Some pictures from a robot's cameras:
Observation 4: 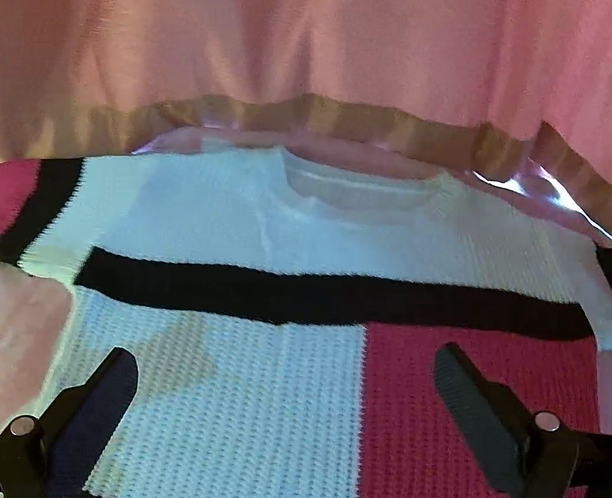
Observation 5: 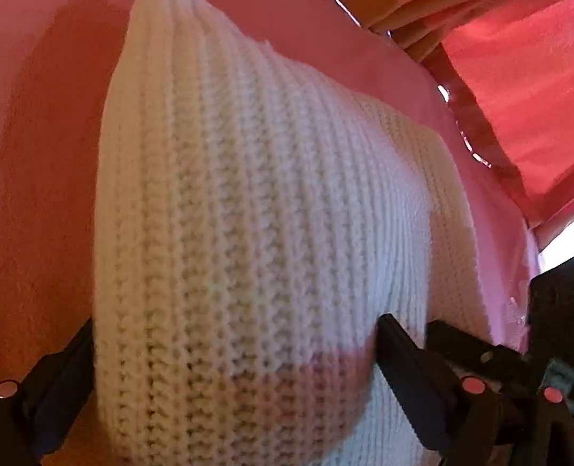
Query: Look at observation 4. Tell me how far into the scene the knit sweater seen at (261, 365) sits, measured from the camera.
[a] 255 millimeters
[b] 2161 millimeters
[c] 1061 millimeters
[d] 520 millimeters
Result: [a] 255 millimeters
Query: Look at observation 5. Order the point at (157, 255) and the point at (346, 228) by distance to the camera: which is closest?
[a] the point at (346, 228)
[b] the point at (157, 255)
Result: [b] the point at (157, 255)
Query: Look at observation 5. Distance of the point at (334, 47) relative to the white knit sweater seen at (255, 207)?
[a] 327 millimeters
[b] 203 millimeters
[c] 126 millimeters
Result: [a] 327 millimeters
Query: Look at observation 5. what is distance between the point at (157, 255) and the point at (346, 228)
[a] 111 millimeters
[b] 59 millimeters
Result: [b] 59 millimeters
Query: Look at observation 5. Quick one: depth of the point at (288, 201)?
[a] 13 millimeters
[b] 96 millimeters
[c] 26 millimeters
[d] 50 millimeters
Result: [b] 96 millimeters
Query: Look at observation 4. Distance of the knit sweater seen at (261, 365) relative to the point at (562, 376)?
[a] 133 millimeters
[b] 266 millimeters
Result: [b] 266 millimeters
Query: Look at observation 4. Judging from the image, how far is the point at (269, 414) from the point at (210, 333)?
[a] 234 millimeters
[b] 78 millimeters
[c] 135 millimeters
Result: [b] 78 millimeters
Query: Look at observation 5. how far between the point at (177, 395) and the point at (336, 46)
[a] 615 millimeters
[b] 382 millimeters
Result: [b] 382 millimeters
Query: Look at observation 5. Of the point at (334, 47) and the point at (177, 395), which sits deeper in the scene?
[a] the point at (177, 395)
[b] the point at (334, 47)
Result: [b] the point at (334, 47)
